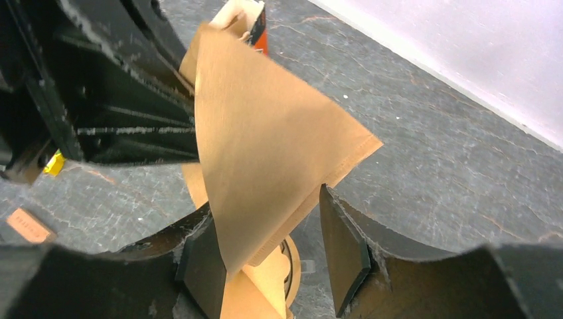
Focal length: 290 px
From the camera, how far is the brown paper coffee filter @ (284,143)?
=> 5.0 inches
